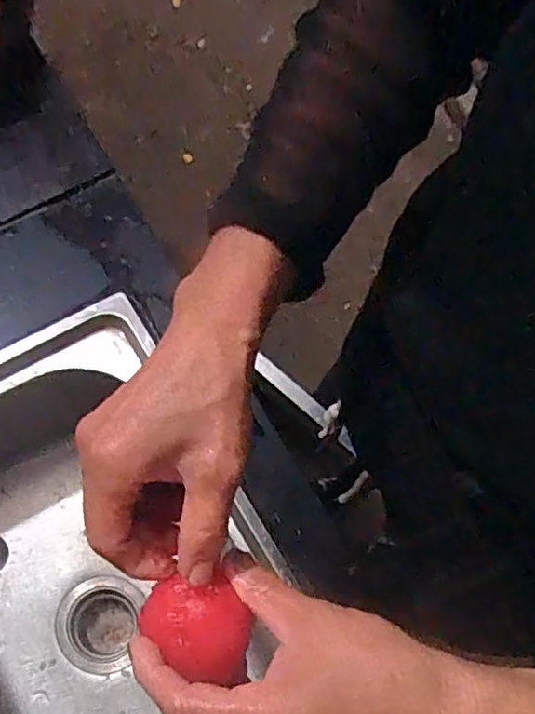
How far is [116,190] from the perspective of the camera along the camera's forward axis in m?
0.68

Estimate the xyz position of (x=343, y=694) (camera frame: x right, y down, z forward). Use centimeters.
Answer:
(3.3, 14.1, 24.5)

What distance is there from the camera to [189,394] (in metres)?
0.28

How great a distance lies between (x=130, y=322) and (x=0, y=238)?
162 mm

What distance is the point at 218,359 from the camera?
28.5cm

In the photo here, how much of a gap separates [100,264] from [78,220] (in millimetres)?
57

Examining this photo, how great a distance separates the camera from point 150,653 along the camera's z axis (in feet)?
0.88

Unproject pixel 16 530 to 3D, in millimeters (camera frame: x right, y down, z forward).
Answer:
(-296, 201, 678)

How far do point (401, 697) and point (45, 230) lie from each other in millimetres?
566

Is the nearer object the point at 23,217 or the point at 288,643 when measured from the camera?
the point at 288,643

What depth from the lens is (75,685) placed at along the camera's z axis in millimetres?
619

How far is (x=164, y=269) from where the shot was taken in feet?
2.15

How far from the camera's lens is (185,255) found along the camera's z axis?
66.2 cm

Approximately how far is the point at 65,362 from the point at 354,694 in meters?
0.45

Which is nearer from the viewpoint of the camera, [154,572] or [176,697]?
[176,697]

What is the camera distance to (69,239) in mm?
652

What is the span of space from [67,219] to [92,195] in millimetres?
37

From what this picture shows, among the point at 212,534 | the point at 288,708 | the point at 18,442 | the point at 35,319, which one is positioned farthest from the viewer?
the point at 18,442

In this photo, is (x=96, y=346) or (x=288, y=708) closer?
(x=288, y=708)

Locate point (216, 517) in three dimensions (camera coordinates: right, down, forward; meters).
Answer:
(-0.023, 0.073, 0.274)

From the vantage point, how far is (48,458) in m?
0.71

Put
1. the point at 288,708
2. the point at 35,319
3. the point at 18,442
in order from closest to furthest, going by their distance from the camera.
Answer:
the point at 288,708 → the point at 35,319 → the point at 18,442

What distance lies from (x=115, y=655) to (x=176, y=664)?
0.45m
